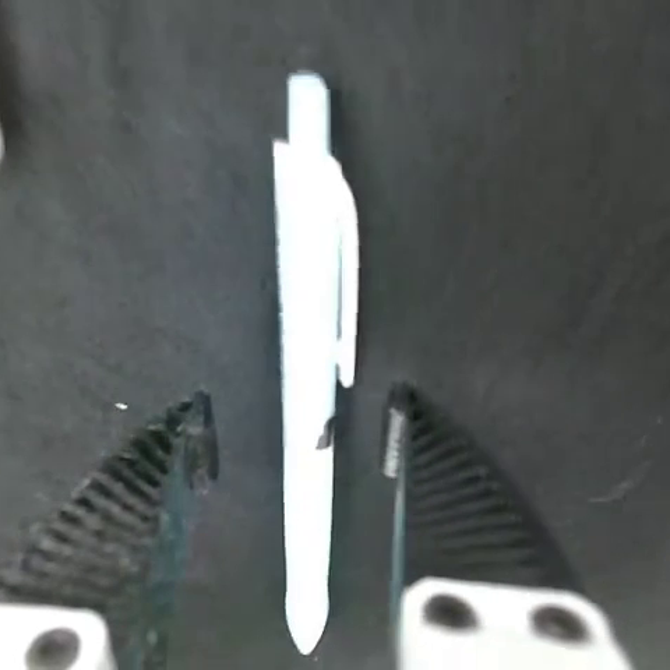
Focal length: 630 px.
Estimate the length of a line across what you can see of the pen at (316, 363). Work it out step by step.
Physical size: about 1.6 cm
Edge pixels: (281, 364), (354, 362)
Size in the image = sqrt((354 - 281)^2 + (364 - 362)^2) = 73 px
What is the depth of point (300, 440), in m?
0.142
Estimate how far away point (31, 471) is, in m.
0.160
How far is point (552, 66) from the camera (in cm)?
10.6
